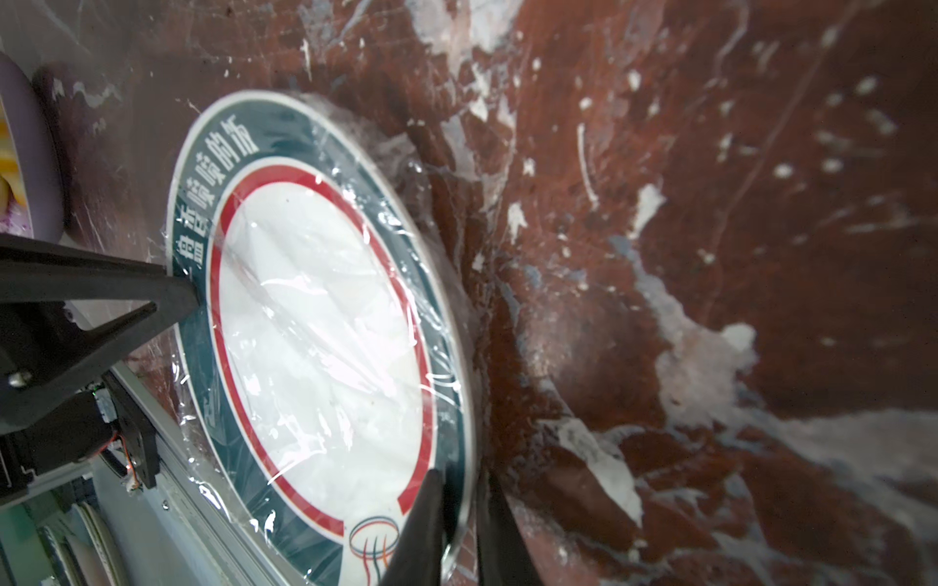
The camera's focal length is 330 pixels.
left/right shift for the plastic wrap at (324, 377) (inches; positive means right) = -2.1
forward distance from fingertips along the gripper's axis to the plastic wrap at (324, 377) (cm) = 3.9
